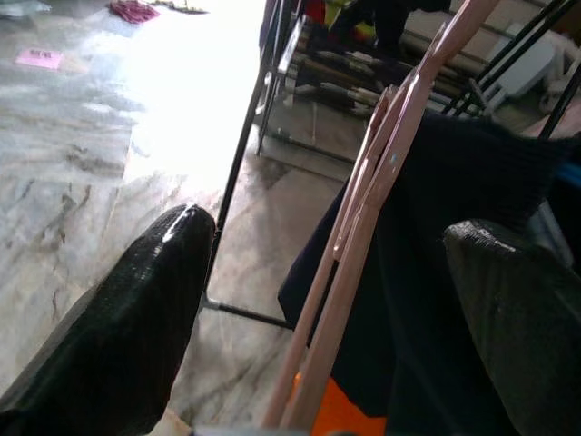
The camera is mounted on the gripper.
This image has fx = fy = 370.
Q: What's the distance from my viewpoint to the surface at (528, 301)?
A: 6.9 cm
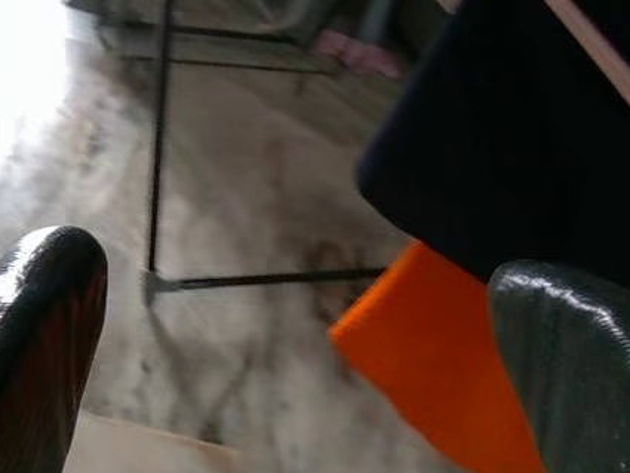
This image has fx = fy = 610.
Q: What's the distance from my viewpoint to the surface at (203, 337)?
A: 88.1 cm
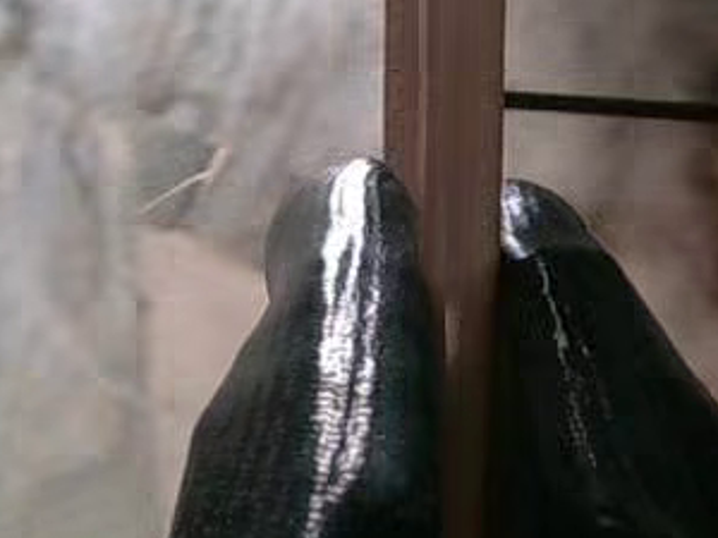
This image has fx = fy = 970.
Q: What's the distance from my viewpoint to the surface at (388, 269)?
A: 7.1 cm
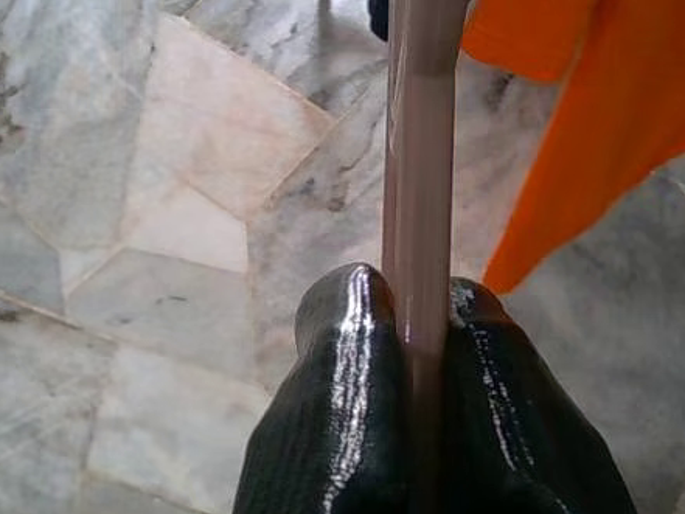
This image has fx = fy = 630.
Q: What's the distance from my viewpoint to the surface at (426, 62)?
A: 7.8 cm
